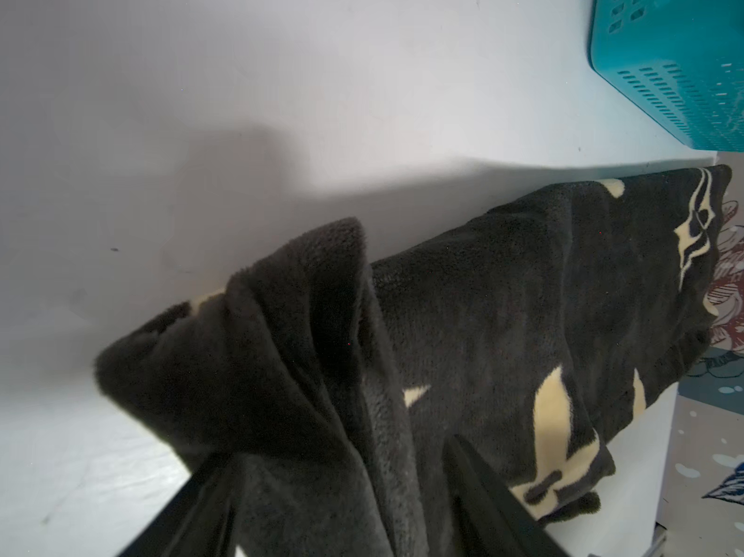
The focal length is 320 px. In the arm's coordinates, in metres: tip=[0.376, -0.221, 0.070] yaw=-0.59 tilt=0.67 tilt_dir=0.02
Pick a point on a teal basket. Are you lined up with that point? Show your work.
Teal basket: pixel (702, 57)
Going straight down, the gripper lands at: (284, 380)
Error right in the picture: about 0.260 m
Error up in the picture: about 0.167 m
Picture right, in the arm's axes = (cos(yaw), sin(yaw)) = (cos(-0.59), sin(-0.59)) = (0.831, -0.556)
Picture up, in the arm's axes = (-sin(yaw), cos(yaw)) = (0.556, 0.831)
Move = error right * picture right + error up * picture up = 0.260 * (0.831, -0.556) + 0.167 * (0.556, 0.831) = (0.309, -0.006) m
Goal = tip + move = (0.376, -0.221) + (0.309, -0.006) = (0.685, -0.227) m
Length of the move = sqrt(0.309^2 + (-0.006)^2) = 0.309 m
Lined up (within 0.02 m)? 0.309 >= 0.02, so no
